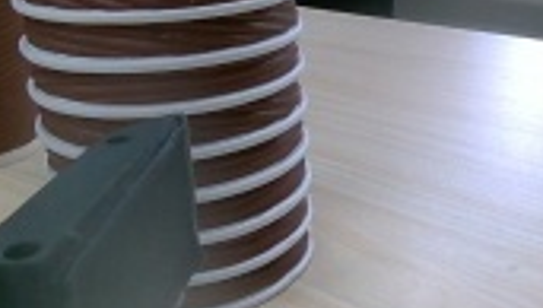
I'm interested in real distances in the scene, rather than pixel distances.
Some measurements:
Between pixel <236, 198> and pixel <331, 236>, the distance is 6.6 centimetres.
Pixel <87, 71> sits 20.0 centimetres from the camera.
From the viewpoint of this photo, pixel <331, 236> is 27.3 centimetres away.
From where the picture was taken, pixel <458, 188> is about 30.1 centimetres away.
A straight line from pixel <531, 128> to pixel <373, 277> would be 16.6 centimetres long.
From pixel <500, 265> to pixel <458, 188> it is 6.5 centimetres.
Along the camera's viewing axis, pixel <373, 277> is 24.3 centimetres out.
